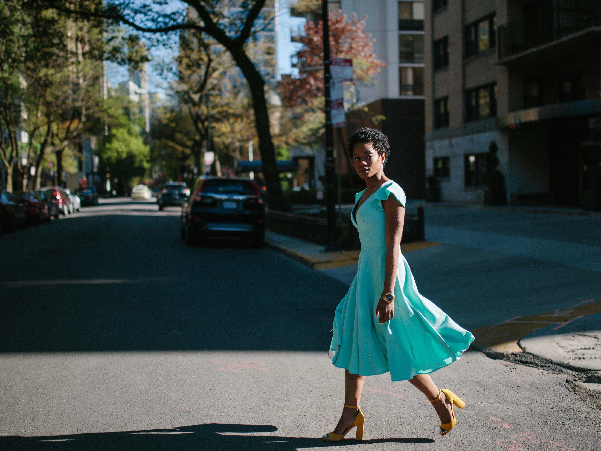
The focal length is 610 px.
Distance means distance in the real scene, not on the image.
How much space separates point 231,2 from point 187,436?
25.5 meters

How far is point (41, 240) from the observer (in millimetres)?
17557

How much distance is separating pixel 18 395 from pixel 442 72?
29.3 metres

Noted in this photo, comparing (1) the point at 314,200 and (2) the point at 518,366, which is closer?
(2) the point at 518,366

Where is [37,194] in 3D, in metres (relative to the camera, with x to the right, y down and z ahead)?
(-12.06, -1.41, 27.87)

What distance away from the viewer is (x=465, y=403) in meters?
4.37

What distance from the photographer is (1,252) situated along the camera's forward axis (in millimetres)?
14583

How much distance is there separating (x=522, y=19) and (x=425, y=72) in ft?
28.7

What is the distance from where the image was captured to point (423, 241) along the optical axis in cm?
1374

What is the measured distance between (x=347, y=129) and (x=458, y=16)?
7.31 m

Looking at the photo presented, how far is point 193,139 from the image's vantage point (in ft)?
187

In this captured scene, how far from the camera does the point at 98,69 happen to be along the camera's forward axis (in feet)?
125

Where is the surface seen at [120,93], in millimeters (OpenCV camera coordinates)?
(-13119, -9632, 44412)

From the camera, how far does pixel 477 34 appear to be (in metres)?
27.6

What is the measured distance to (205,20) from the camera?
21252mm

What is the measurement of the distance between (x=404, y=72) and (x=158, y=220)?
28.7m

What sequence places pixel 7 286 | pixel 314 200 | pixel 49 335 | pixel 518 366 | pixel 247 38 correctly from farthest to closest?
pixel 314 200
pixel 247 38
pixel 7 286
pixel 49 335
pixel 518 366

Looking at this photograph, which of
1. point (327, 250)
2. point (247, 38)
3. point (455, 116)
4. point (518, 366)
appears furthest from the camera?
point (455, 116)

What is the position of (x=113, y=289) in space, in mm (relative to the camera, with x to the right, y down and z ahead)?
(-2754, 942, 8983)

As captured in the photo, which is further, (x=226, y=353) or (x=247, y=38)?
(x=247, y=38)

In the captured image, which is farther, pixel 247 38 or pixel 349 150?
pixel 247 38

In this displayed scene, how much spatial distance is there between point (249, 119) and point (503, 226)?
127 ft

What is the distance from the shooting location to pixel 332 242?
44.6 ft
